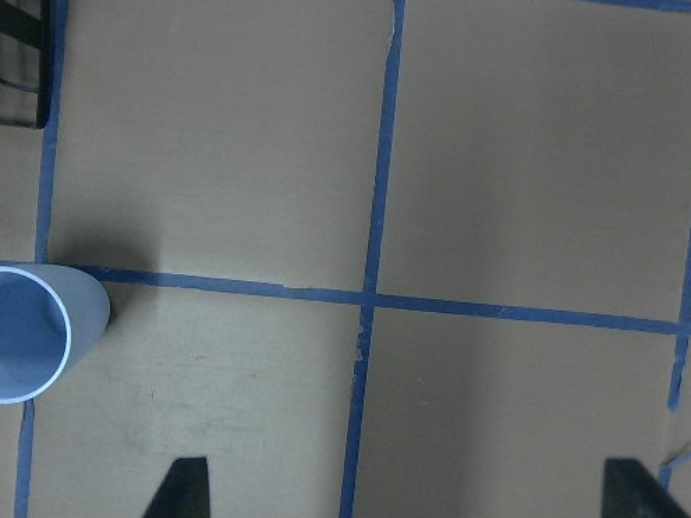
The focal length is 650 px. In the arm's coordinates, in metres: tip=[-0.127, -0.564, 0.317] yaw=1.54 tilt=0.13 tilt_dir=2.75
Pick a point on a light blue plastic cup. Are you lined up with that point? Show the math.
Light blue plastic cup: pixel (14, 323)
Going straight down, the gripper lands at: (352, 321)
Error right in the picture ≈ -0.234 m
Error up in the picture ≈ 0.007 m
Picture right, in the arm's axes = (cos(yaw), sin(yaw)) = (cos(1.54), sin(1.54)) = (0.031, 1.000)
Picture up, in the arm's axes = (-sin(yaw), cos(yaw)) = (-1.000, 0.031)
Move = error right × picture right + error up × picture up = -0.234 × (0.031, 1.000) + 0.007 × (-1.000, 0.031) = (-0.014, -0.234) m
Goal = tip + move = (-0.127, -0.564) + (-0.014, -0.234) = (-0.141, -0.798) m
Length of the move = √((-0.014)² + (-0.234)²) = 0.234 m
Lined up (within 0.02 m)? 0.234 ≥ 0.02, so no
